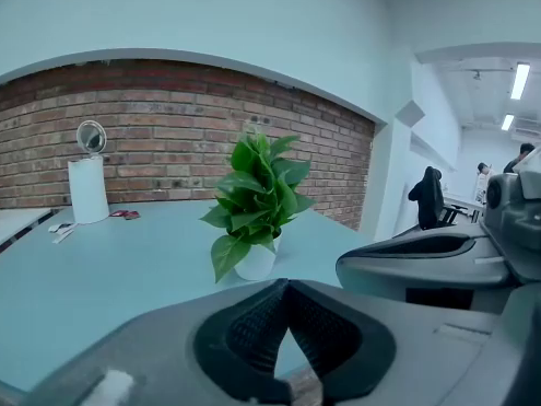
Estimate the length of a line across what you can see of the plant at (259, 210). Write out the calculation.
True size ≈ 12.0 cm
Edge pixels: (217, 191), (288, 224)
Apparent size = √((288 - 217)² + (224 - 191)²) = 78 px
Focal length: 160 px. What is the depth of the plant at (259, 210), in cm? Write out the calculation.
Depth = focal length · true size / apparent size = 160 · 12.0 / 78 = 24.6 cm
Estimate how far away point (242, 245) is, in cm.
23.5
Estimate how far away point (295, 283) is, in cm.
9.6
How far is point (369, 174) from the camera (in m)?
1.39
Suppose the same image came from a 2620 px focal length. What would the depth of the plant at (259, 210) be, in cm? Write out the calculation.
Depth = focal length · true size / apparent size = 2620 · 12.0 / 78 = 403.1 cm
